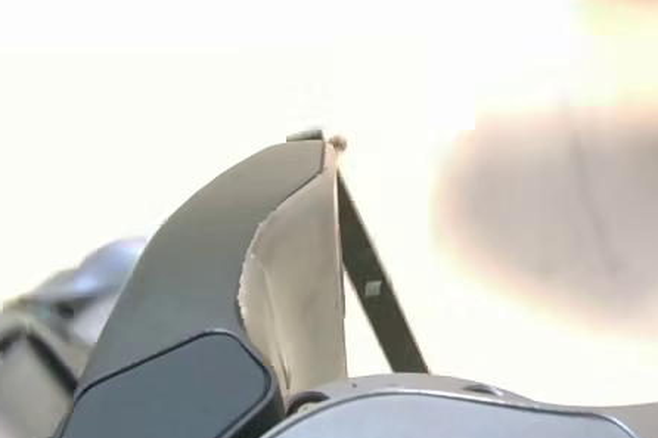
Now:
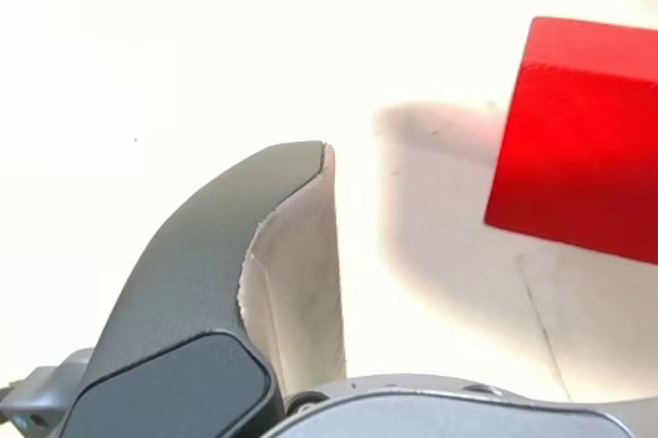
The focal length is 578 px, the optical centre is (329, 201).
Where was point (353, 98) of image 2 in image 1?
out of view
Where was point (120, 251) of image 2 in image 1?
[158, 109]
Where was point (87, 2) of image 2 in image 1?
out of view
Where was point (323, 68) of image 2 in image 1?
out of view
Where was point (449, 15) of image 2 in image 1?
out of view
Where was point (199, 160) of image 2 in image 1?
out of view
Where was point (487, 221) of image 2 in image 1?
out of view
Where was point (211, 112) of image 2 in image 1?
out of view
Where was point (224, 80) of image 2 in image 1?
out of view
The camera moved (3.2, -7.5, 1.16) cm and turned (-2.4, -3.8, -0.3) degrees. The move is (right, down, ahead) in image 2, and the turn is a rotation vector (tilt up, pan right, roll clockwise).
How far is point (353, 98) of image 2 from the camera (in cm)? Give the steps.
Same point in image 1: out of view, so can't triangulate
Depth ≈ 17.5 cm
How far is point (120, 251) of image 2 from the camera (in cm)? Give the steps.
Same point in image 1: (158, 109)
Lens distortion: small
With the camera's turn undone = (158, 109) rotated by (2.4, 3.8, 0.3) degrees = (198, 85)
Shift in y = 85 - 251 = -166 px
Pixels from centre = 85 - 201 = -116 px
Depth = (focal length * move down - pixels from centre * move ahead) / shift = (578 * (-7.5) - (-116) * 1.16) / (-166) = (-4335 - (-134.56)) / (-166) = -4200.44 / (-166) = 25.3 cm
